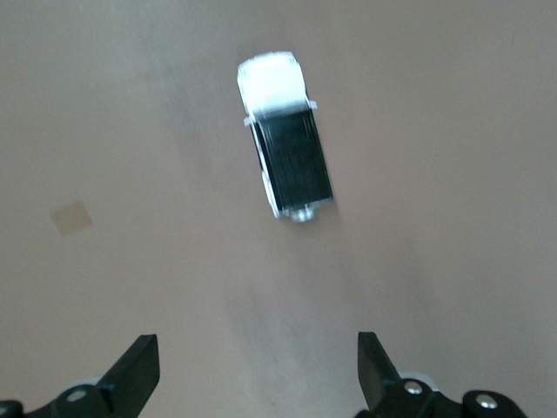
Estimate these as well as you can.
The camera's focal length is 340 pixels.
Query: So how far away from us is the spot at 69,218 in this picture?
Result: about 11 inches
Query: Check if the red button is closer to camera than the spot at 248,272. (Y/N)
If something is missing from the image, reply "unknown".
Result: unknown
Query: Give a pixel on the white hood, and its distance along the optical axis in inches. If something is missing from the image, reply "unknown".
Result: 272,84, 10 inches
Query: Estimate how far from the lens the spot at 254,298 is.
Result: about 12 inches
